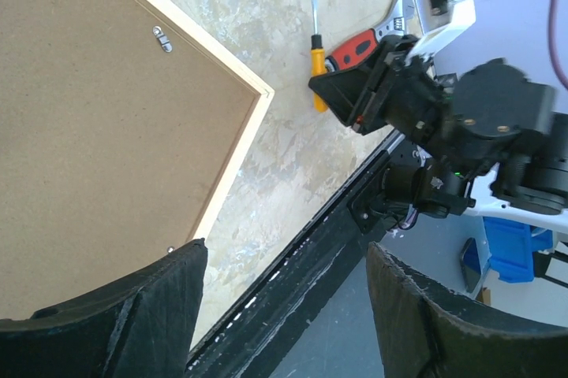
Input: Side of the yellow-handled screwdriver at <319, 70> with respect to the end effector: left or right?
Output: right
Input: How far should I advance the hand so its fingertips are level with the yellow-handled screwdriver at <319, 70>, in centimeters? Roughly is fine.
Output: 29 centimeters
